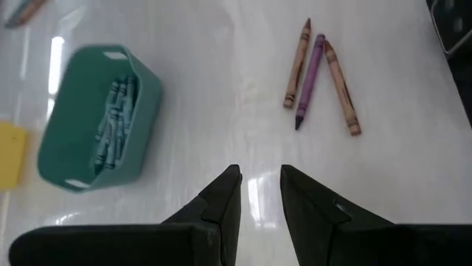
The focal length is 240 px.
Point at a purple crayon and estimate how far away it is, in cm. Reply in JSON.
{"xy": [308, 84], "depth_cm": 22.1}
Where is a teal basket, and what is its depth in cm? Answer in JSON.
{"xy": [100, 63], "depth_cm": 28.8}
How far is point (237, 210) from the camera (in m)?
0.09
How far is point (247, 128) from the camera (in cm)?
24.2
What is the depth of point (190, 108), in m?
0.28
